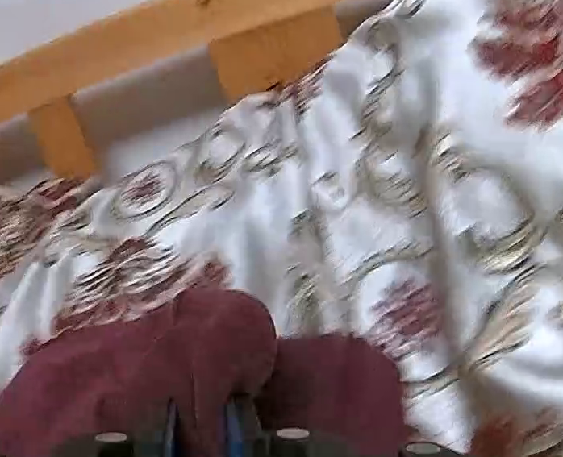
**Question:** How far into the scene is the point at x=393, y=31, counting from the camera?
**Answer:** Approximately 38.5 centimeters.

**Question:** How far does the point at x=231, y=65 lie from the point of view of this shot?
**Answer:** Somewhere near 50.9 centimeters.

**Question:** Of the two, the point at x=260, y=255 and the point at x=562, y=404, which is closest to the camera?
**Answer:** The point at x=562, y=404 is nearer.

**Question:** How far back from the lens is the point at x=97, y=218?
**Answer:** Close to 46.3 centimeters.

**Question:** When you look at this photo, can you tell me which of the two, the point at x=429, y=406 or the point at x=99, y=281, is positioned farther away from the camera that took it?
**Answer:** The point at x=99, y=281 is deeper.

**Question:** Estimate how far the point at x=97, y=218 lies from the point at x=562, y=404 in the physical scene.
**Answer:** Roughly 38.1 centimeters in a straight line.

